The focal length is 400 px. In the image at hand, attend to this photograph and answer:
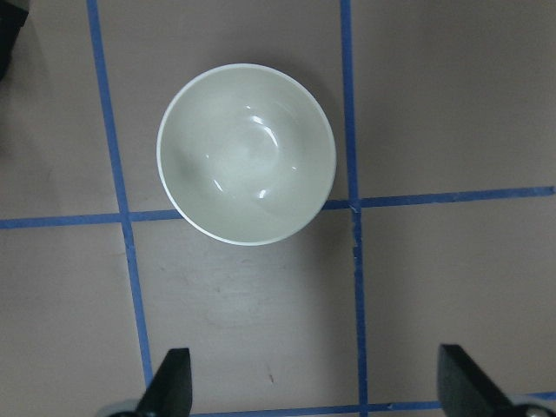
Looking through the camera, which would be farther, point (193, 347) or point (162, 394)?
point (193, 347)

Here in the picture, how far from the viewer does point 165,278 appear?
1.418 feet

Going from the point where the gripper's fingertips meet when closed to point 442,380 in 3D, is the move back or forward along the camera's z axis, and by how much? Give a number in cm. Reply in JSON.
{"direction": "back", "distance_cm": 2.0}

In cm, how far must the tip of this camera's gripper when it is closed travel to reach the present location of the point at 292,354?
30.8

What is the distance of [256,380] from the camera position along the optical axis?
0.456 metres

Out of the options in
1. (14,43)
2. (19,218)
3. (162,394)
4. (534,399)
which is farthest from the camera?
(534,399)

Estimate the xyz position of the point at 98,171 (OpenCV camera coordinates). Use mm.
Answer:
(-186, -37, 409)

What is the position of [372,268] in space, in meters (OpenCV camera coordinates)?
(0.096, 0.064, 0.429)

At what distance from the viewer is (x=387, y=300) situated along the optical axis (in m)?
0.436

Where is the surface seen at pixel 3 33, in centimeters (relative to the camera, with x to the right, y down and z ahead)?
(-26.0, -16.3, 37.3)

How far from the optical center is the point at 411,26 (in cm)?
37.9

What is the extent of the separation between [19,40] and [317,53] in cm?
28.6

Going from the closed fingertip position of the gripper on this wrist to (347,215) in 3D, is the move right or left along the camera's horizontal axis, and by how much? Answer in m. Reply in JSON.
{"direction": "right", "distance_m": 0.057}

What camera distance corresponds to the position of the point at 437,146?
15.84 inches

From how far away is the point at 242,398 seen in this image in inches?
18.14

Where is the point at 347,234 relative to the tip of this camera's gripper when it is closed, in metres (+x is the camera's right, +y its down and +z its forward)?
(0.058, -0.030, 0.262)

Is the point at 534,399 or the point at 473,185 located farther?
the point at 534,399

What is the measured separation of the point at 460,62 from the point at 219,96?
232mm

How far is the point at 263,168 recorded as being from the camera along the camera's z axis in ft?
1.349

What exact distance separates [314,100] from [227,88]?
0.081 metres

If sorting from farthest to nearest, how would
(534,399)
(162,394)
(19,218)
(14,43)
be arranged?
(534,399)
(19,218)
(14,43)
(162,394)

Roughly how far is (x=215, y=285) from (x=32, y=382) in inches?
9.59

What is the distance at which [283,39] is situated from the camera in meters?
0.384

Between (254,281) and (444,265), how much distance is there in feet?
0.669

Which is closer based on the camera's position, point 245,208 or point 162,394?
point 162,394

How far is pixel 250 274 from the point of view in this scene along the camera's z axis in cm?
43.2

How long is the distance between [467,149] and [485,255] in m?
0.115
